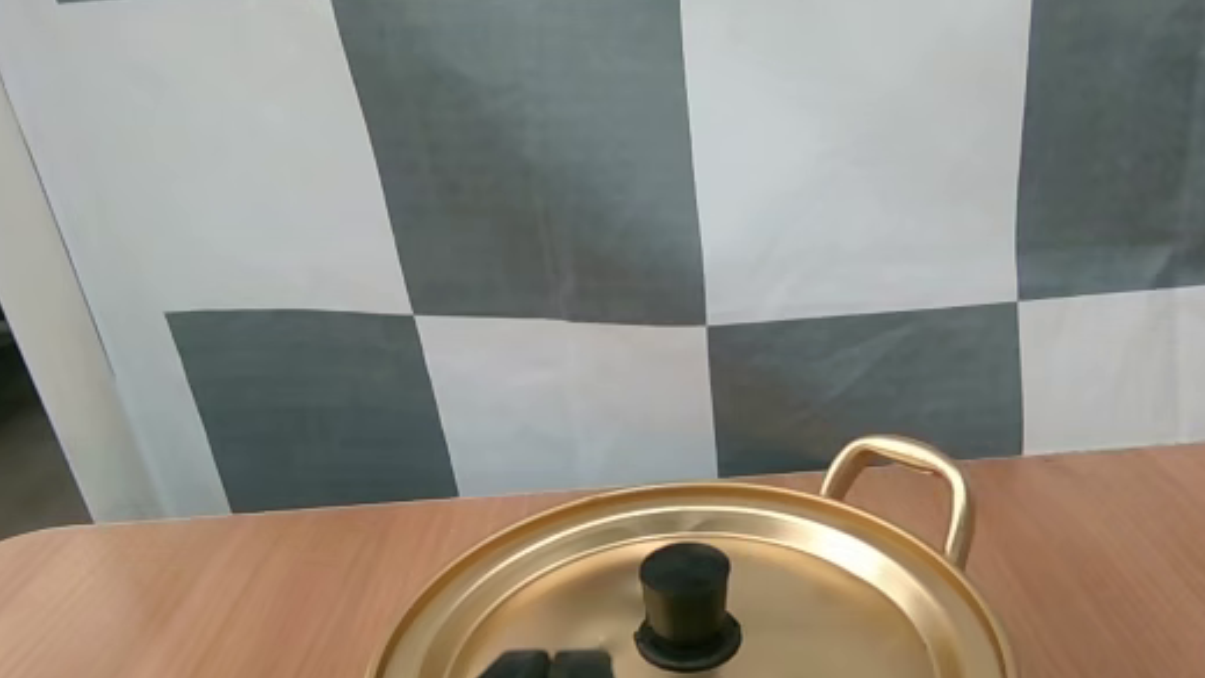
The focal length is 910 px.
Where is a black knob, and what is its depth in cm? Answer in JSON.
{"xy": [690, 632], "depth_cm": 23.5}
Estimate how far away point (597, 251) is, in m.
0.440
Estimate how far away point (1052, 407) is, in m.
0.456
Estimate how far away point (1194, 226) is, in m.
0.434
